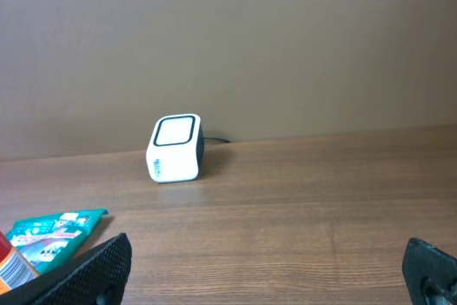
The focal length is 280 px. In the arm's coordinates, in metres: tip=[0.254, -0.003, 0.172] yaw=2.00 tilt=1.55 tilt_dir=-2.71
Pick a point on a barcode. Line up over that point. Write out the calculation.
Barcode: pixel (16, 274)
Going straight down, the gripper lands: below the image
Error right in the image ≈ -0.198 m
Error up in the image ≈ 0.076 m
Image right, in the arm's axes = (cos(yaw), sin(yaw)) = (cos(2.00), sin(2.00)) = (-0.416, 0.909)
Image up, in the arm's axes = (-sin(yaw), cos(yaw)) = (-0.909, -0.416)
Move = error right × image right + error up × image up = -0.198 × (-0.416, 0.909) + 0.076 × (-0.909, -0.416) = (0.013, -0.212) m
New position = tip + move = (0.254, -0.003) + (0.013, -0.212) = (0.267, -0.215) m
Distance to move = √(0.013² + (-0.212)²) = 0.212 m
Lined up already (within 0.02 m)? 0.212 ≥ 0.02, so no
